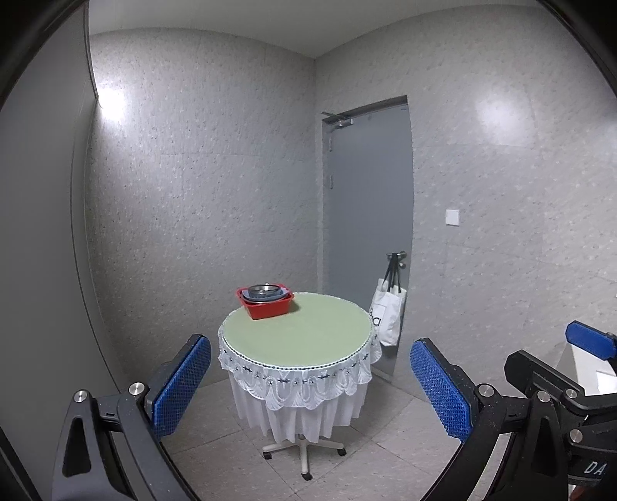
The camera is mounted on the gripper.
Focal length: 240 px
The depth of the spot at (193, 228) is 4.9 feet.
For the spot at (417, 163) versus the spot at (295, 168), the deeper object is the spot at (295, 168).
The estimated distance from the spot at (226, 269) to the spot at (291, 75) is 6.0 feet.
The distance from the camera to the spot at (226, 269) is 5.6 feet.
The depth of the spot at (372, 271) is 6.1 feet.
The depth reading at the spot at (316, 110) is 6.2 feet.
